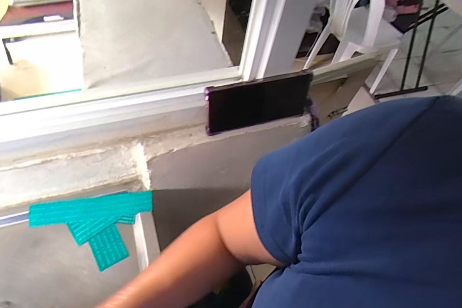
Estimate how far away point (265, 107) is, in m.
0.436
